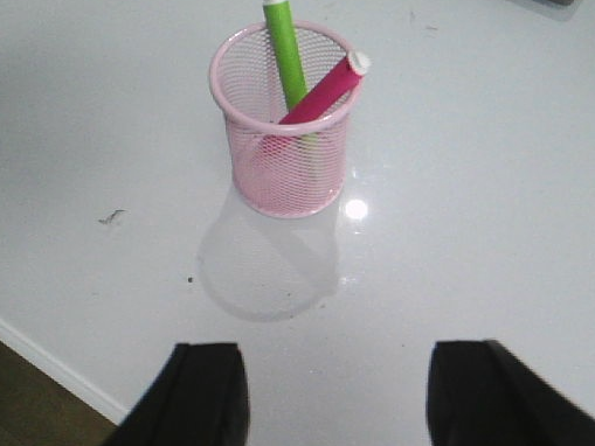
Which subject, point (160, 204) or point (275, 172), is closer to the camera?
point (275, 172)

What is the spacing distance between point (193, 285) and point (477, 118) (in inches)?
9.92

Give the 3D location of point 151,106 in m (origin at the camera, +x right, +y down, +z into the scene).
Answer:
(-0.113, -0.090, 0.456)

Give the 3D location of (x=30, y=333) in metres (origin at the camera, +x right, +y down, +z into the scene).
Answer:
(-0.162, 0.067, 0.361)

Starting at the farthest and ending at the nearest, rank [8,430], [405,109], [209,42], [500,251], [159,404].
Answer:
[8,430]
[209,42]
[405,109]
[500,251]
[159,404]

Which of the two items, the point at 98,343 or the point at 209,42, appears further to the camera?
the point at 209,42

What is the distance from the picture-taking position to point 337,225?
1.306ft

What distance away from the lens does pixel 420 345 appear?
1.158ft

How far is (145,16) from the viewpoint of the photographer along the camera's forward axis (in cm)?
50.9

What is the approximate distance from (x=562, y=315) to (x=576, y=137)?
6.04 inches

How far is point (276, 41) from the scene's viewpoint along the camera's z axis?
0.349 meters

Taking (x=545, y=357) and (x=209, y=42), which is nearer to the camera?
(x=545, y=357)

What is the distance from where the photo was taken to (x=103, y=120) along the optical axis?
448 mm

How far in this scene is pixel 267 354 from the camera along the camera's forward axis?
351 millimetres

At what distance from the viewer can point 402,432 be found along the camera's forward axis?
1.071 feet

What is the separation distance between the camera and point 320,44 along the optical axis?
362 mm

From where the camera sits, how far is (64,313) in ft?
1.205

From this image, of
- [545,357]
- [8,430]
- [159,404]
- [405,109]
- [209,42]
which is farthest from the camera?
[8,430]

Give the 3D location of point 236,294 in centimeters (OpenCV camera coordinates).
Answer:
(-3.9, 4.6, 37.2)

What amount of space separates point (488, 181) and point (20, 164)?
0.338 metres

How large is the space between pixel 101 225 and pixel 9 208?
65 millimetres

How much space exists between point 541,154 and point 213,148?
24.7 centimetres

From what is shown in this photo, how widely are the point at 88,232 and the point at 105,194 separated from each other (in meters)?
0.032
